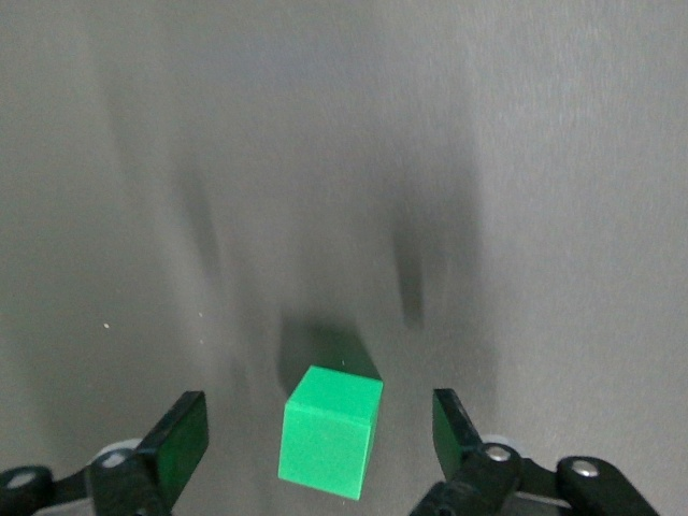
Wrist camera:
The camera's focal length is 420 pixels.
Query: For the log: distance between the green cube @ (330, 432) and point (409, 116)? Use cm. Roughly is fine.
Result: ~13 cm
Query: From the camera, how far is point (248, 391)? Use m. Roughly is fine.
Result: ~0.20 m
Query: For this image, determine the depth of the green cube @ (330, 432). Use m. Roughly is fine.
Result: ~0.16 m
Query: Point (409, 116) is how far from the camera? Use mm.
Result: ~164 mm
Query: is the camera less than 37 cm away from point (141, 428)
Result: Yes
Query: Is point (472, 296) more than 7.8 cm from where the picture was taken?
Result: Yes
